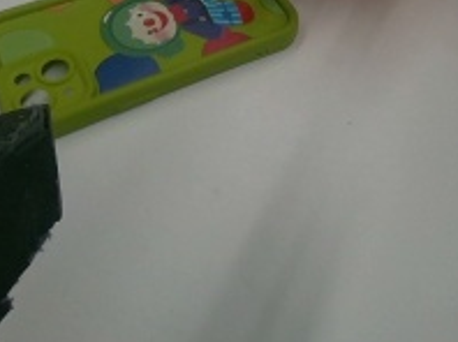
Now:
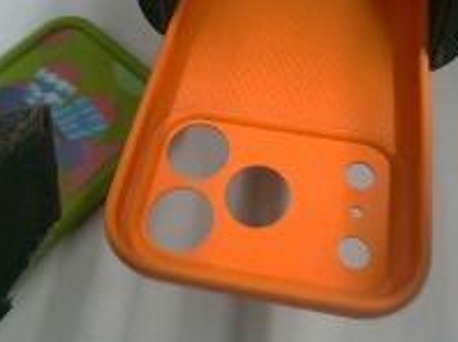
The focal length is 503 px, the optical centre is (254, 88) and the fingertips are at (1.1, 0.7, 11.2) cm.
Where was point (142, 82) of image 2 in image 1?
[276, 2]
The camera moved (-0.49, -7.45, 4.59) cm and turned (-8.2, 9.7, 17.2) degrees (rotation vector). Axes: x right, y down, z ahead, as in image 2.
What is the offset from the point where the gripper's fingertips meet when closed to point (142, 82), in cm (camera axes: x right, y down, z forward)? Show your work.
In image 1: (276, 2)
Lens distortion: small
With the camera's turn undone = (276, 2) rotated by (8.2, -9.7, -17.2) degrees = (152, -65)
Shift in y = -65 - 82 = -147 px
Pixels from centre = -65 - 88 = -153 px
Depth = (focal length · move down - pixels from centre · move ahead) / shift = (503 · (-7.45) - (-153) · 4.59) / (-147) = (-3747.35 - (-702.27)) / (-147) = -3045.08 / (-147) = 20.7 cm
Right of the camera = (x - centre x) · depth / focal length = (142 - 254) · 20.7 / 503 = -4.6 cm
Down from the camera = (y - centre y) · depth / focal length = (82 - 88) · 20.7 / 503 = -0.2 cm
Offset = (right, down, depth) - fingertips = (-4.6, -0.2, 20.7) - (1.1, 0.7, 11.2) = (-5.7, -0.9, 9.5) cm
Would closing now pinch that exact spot? no
